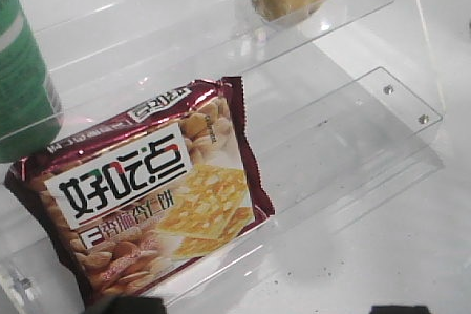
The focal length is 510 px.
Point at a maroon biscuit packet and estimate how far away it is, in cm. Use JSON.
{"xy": [140, 193], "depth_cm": 30.6}
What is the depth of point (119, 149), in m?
0.29
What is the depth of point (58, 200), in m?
0.28
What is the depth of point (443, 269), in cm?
38.9
